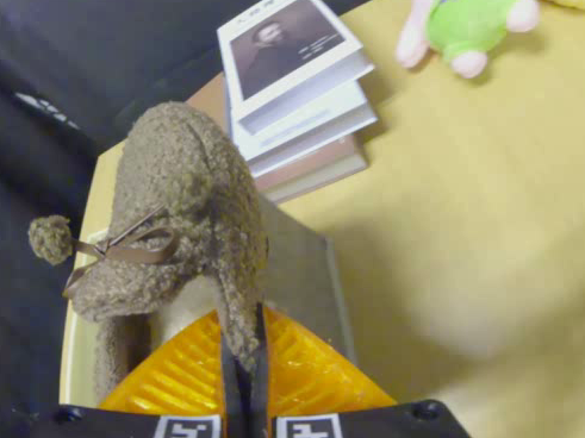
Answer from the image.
Tell me which of the grey flat panel at (305, 275) and the fuzzy brown shoe at (181, 217) is more distant from the lens.
Answer: grey flat panel
Compute the depth of the wooden table at (526, 227) in camera coordinates. Answer in inches. Just the number.
Answer: 12.9
Which is more close to camera, the spot at (310, 362) or the spot at (338, 179)?
Answer: spot at (310, 362)
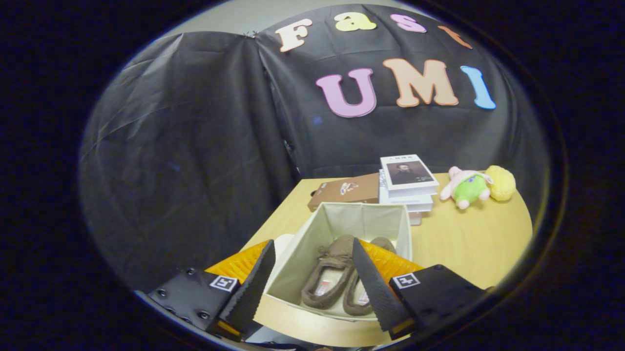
Tell me which of the spot at (216, 102) and the box at (342, 219) is more distant from the lens.
Answer: spot at (216, 102)
Compute the depth of the spot at (450, 197) in camera coordinates. Answer in inches. Just the number.
Answer: 17.2
Which is more close to camera, the flat brown package at (342, 191) or the spot at (293, 285)?
Answer: spot at (293, 285)
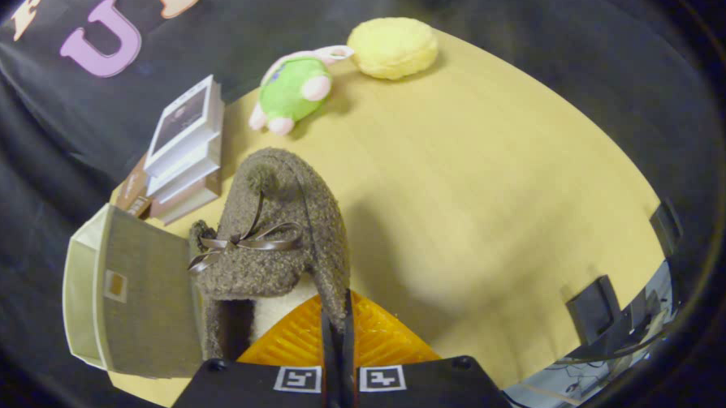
Tell me which of the yellow round cushion at (394, 46) and the storage box at (139, 296) is more distant from the lens.
Answer: yellow round cushion
Compute the depth of the spot at (252, 62) in camera coordinates. Answer in inches. Just the number.
Answer: 26.7
Which is more close to camera, the desk at (464, 216) or the green plush toy at (293, 91)?
Answer: desk
